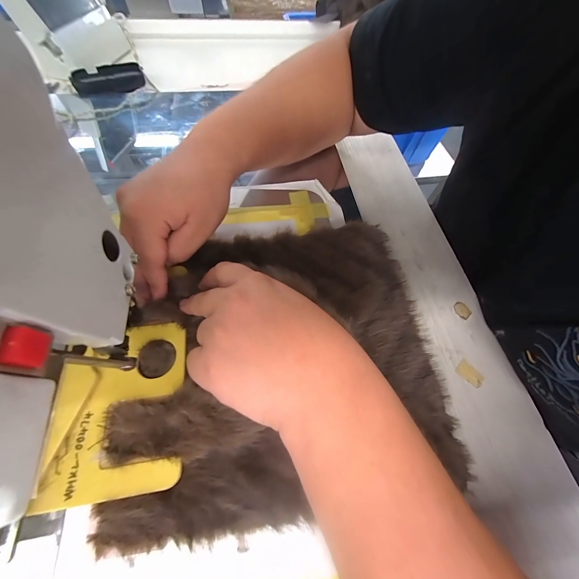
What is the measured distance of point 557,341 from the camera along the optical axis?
180 millimetres

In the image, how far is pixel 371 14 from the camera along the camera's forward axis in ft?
0.871

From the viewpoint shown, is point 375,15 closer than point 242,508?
No

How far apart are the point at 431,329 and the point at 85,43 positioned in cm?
71.4

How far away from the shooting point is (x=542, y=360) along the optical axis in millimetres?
196

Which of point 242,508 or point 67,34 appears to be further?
point 67,34

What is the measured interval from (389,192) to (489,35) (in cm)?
16.5

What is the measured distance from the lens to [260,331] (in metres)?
0.144

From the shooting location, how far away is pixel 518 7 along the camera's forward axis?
0.741 feet

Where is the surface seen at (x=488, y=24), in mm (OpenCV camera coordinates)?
(191, -253, 236)

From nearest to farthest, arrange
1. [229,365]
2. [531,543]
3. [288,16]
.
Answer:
[229,365] < [531,543] < [288,16]

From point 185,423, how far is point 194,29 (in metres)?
0.786

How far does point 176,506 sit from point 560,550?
0.957ft

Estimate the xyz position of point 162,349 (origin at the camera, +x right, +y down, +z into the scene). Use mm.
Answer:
(-109, 51, 212)

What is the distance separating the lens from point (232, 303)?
0.152m

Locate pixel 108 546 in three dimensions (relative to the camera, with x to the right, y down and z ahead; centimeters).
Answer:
(-11.4, 16.3, 15.6)

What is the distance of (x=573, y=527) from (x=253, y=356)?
297 millimetres

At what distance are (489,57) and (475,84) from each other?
0.071 ft

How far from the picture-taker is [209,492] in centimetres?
17.1

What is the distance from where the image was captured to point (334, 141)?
0.337 meters

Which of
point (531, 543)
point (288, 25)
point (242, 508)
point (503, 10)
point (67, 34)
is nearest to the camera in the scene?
point (242, 508)

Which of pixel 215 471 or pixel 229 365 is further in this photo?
pixel 215 471

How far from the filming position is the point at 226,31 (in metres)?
0.556
